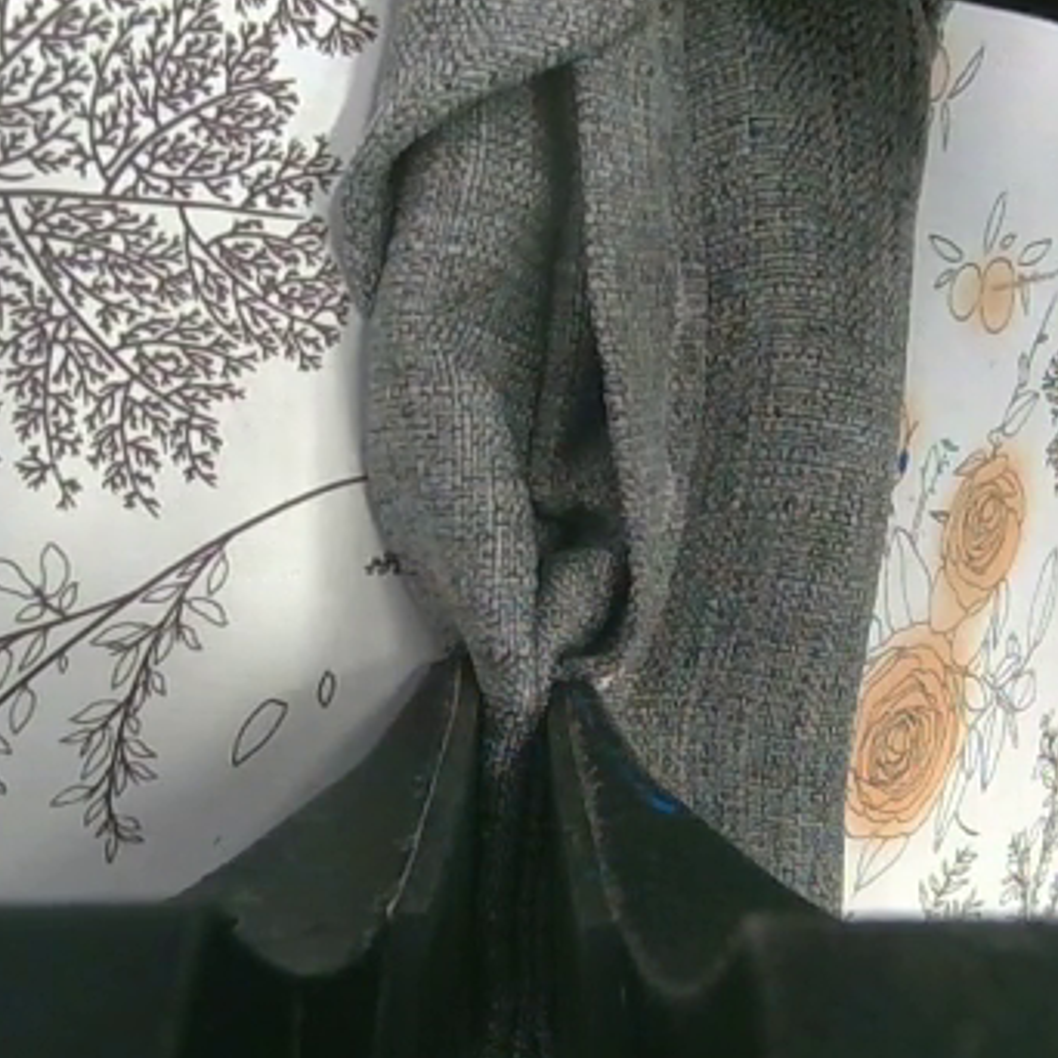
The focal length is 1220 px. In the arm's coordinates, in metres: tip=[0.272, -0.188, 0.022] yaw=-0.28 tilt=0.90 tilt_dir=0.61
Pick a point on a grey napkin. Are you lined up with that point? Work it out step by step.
Grey napkin: pixel (632, 184)
Spot straight below the gripper: (477, 683)
Gap right in the image ≈ 0.007 m
Gap up in the image ≈ 0.061 m
Image right, in the arm's axes = (cos(yaw), sin(yaw)) = (cos(-0.28), sin(-0.28)) = (0.961, -0.276)
Image up, in the arm's axes = (-sin(yaw), cos(yaw)) = (0.276, 0.961)
Move = gap right × image right + gap up × image up = 0.007 × (0.961, -0.276) + 0.061 × (0.276, 0.961) = (0.024, 0.057) m
Target = tip + move = (0.272, -0.188) + (0.024, 0.057) = (0.296, -0.131) m
Length of the move = √(0.024² + 0.057²) = 0.062 m
Lined up (within 0.02 m)? 0.062 ≥ 0.02, so no
